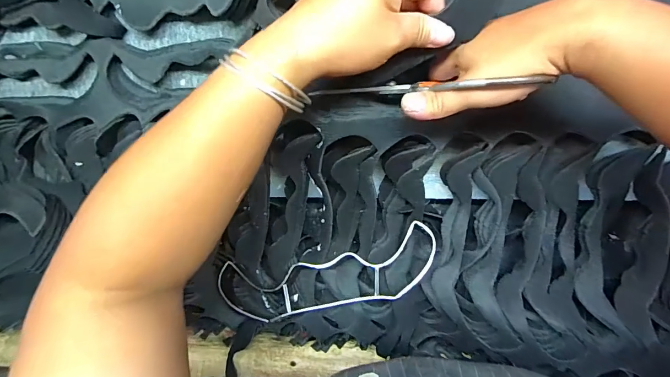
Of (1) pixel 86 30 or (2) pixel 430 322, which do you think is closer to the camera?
(2) pixel 430 322

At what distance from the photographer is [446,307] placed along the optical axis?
35.8 centimetres

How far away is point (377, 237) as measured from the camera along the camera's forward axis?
0.402 m

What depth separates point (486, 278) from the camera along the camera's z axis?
35.1 centimetres

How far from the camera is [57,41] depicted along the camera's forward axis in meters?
0.451

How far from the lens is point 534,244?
35.7 centimetres

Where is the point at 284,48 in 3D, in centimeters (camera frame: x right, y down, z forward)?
(-3.2, -8.8, 22.1)

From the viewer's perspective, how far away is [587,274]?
13.55 inches

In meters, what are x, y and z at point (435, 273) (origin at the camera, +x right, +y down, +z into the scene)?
(0.105, 0.088, 0.369)

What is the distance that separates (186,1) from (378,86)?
24.9cm

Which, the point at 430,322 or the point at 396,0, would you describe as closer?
the point at 396,0

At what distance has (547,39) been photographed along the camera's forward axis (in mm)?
221

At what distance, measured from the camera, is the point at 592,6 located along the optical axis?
21.0 centimetres

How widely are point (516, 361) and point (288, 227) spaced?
0.262 metres

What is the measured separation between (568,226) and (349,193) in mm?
227

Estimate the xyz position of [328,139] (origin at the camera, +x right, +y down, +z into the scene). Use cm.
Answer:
(-0.6, -4.5, 32.3)

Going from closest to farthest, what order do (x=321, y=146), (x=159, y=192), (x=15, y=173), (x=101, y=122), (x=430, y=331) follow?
(x=159, y=192)
(x=321, y=146)
(x=430, y=331)
(x=101, y=122)
(x=15, y=173)

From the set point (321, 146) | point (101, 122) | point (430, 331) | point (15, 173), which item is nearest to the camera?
point (321, 146)

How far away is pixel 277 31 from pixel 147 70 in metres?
0.254

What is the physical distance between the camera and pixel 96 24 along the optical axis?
421 mm

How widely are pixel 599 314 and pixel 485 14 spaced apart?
287mm

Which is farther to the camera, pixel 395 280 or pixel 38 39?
pixel 38 39

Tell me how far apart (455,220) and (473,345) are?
12.6 cm
